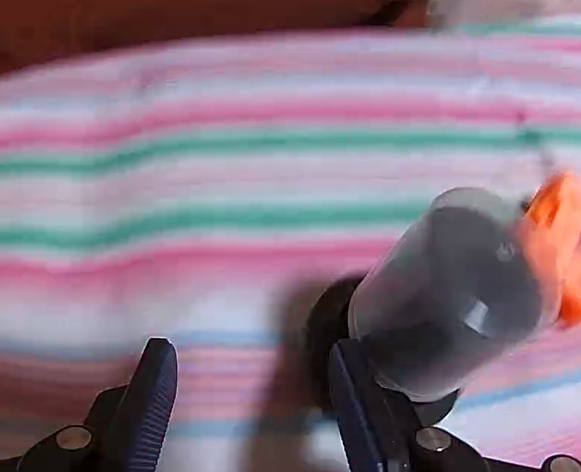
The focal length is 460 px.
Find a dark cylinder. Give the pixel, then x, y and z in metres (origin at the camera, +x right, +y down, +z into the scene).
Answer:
(450,296), at (0.035, 0.013, 0.096)

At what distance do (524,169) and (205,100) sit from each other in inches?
6.65

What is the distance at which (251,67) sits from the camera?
25.1 centimetres

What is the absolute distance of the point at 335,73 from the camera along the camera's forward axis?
0.821 ft

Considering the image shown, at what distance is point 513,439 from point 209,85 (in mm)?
220

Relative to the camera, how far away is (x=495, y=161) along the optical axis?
21.5 cm

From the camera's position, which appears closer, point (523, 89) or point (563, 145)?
point (563, 145)

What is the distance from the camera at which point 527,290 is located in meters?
0.097

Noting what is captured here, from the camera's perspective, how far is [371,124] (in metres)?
0.223

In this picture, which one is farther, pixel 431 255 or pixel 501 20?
pixel 501 20

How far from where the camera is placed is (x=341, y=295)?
16.0 centimetres

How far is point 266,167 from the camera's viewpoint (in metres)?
0.202

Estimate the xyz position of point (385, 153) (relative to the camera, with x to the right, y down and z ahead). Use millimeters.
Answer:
(45, -38, 211)

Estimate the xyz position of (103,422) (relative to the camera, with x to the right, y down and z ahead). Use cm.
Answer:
(-3.7, 3.8, 8.3)

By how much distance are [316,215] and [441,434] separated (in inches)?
4.66

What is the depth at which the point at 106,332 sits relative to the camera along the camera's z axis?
0.156m

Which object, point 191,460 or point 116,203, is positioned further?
point 116,203

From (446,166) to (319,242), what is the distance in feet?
0.259
